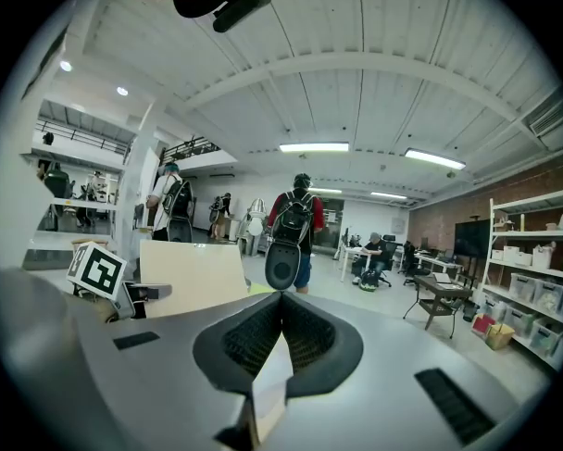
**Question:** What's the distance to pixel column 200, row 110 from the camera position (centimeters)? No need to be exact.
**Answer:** Close to 190 cm.

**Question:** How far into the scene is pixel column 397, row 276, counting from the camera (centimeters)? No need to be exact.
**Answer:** I'd estimate 340 cm.

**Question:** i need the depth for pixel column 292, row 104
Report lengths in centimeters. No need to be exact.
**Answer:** The depth is 171 cm.

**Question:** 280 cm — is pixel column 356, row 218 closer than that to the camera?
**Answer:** no

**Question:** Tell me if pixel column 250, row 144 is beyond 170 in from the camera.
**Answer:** no

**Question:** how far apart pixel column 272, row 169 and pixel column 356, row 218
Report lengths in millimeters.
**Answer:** I get 3575 mm.

